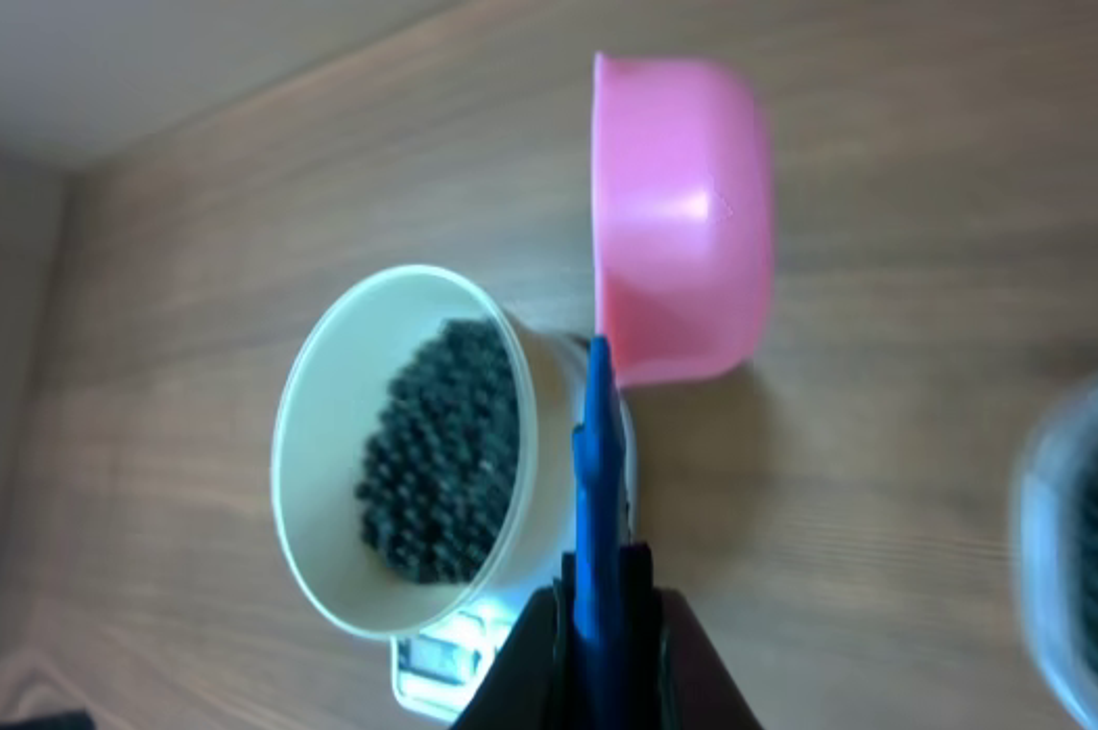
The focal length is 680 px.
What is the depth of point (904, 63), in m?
0.311
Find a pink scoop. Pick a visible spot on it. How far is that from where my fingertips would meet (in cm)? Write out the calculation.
Where the fingertips would meet: at (611, 622), depth ≈ 9.5 cm
Pink scoop: at (683, 174), depth ≈ 13.0 cm
Forward = object depth - fingertip depth = 13.0 - 9.5 = 3.5 cm
Right of the fingertips ≈ 1.4 cm
Down from the fingertips ≈ -7.3 cm
Distance = sqrt(forward^2 + right^2 + down^2) = sqrt(3.5^2 + 1.4^2 + (-7.3)^2) = 8.2 cm
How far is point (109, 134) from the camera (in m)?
0.732
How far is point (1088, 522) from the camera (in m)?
0.193
